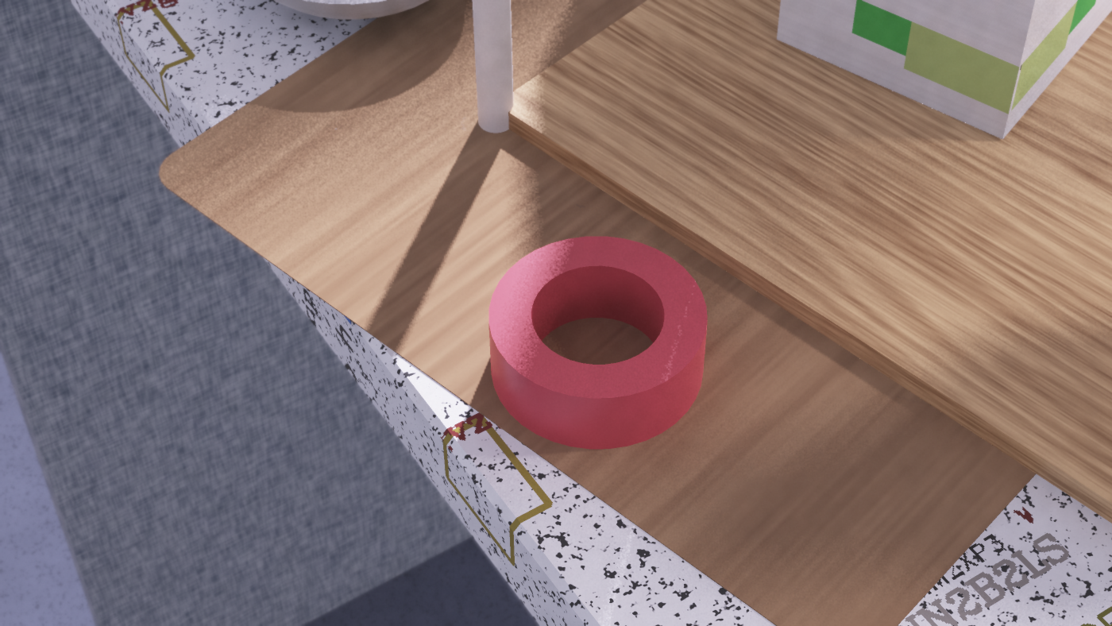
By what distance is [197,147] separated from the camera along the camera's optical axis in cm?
51.4

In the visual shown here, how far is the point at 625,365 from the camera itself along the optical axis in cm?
43.5

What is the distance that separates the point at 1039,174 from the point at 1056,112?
0.086 feet

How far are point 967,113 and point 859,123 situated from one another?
0.096 feet

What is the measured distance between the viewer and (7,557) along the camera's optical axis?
153.5 centimetres

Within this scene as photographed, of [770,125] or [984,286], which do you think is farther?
[770,125]

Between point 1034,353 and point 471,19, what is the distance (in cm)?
19.7

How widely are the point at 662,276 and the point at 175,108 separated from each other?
16.9 centimetres

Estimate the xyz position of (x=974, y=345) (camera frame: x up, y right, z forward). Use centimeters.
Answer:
(-0.8, 10.3, 45.5)

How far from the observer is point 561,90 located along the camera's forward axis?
0.519 metres

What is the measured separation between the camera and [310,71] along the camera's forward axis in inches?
21.06

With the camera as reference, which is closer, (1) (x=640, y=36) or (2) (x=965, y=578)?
(2) (x=965, y=578)

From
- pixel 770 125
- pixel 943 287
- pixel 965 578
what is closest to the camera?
pixel 965 578

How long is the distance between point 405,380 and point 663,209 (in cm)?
8.4

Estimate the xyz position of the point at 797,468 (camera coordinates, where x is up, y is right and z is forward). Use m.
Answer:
(-0.037, 0.057, 0.438)

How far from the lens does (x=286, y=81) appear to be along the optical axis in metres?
0.532

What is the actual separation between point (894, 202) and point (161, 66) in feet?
0.702

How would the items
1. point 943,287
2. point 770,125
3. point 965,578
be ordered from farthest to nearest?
point 770,125, point 943,287, point 965,578

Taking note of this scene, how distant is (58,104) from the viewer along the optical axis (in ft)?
3.351

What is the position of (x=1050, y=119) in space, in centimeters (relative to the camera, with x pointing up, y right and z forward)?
(5.3, 13.6, 51.0)

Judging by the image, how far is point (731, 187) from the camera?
1.617ft

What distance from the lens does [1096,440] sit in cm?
43.5

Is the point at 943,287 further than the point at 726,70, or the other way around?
the point at 726,70
